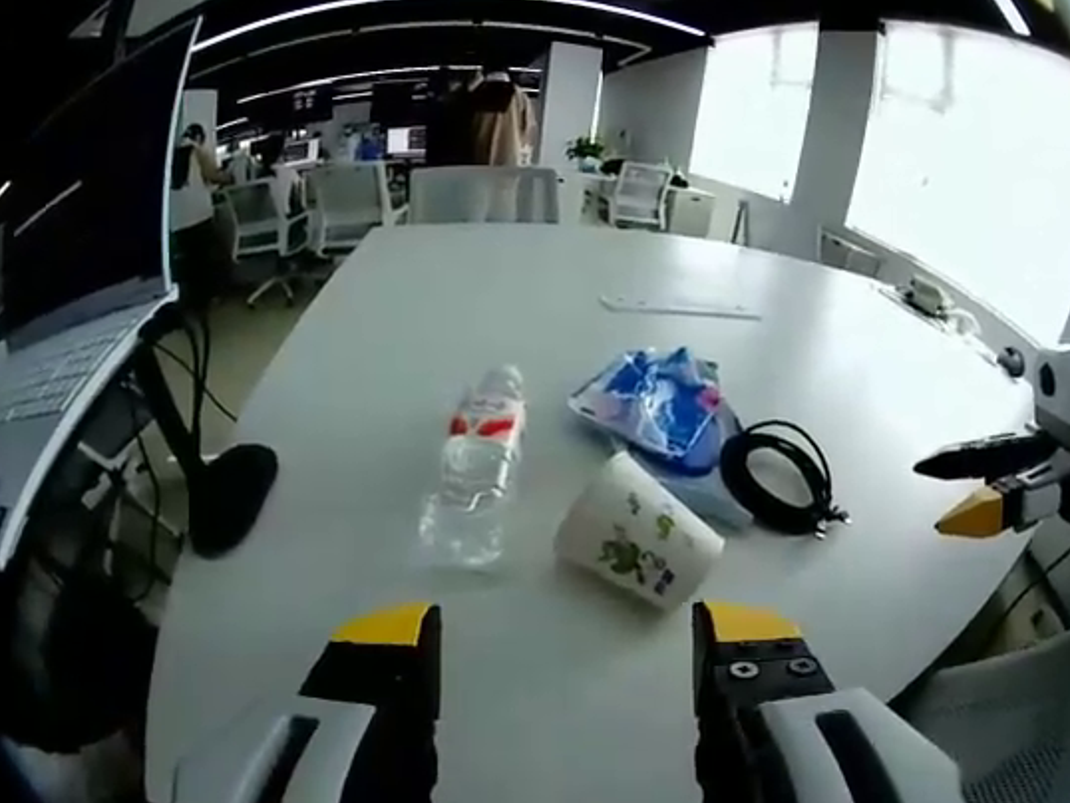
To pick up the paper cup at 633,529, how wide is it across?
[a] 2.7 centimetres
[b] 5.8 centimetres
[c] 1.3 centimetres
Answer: b
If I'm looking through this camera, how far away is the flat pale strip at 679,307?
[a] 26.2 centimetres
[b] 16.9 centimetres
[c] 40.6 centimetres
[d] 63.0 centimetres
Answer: d
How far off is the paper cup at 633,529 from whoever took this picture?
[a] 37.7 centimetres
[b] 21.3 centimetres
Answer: b
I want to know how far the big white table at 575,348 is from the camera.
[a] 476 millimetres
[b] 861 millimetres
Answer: a
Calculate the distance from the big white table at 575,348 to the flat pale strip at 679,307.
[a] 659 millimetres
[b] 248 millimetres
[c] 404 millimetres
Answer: b
